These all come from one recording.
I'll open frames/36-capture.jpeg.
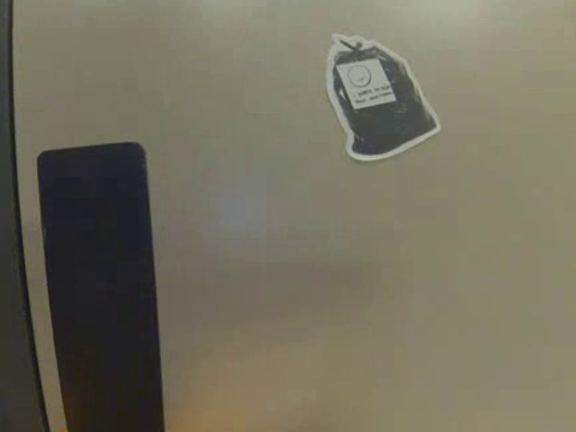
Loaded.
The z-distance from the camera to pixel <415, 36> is 6.3 inches.
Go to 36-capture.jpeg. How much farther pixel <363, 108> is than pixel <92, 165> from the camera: 2.4 inches.
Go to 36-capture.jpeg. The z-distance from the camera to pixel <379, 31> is 6.2 inches.
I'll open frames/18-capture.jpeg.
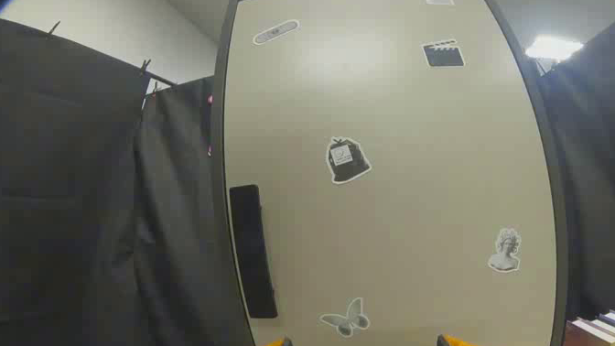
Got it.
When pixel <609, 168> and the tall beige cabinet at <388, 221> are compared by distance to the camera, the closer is the tall beige cabinet at <388, 221>.
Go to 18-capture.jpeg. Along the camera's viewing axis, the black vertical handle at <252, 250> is 10.4 inches out.
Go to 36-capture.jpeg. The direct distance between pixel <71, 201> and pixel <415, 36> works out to 5.8 inches.
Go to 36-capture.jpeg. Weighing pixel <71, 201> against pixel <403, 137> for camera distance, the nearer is pixel <71, 201>.
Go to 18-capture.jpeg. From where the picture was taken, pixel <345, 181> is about 10.4 inches away.
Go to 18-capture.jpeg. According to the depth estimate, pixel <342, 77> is 11.3 inches from the camera.
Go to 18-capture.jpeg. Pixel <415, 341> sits 8.5 inches from the camera.
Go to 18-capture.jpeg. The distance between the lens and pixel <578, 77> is 29.9 inches.
